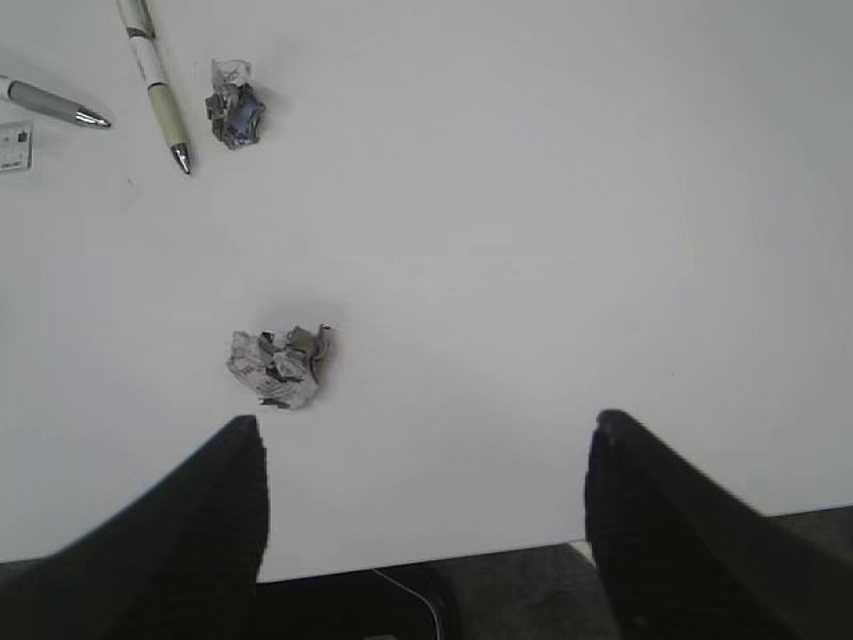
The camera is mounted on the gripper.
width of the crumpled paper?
about 4.4 cm
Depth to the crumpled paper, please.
about 31.7 cm
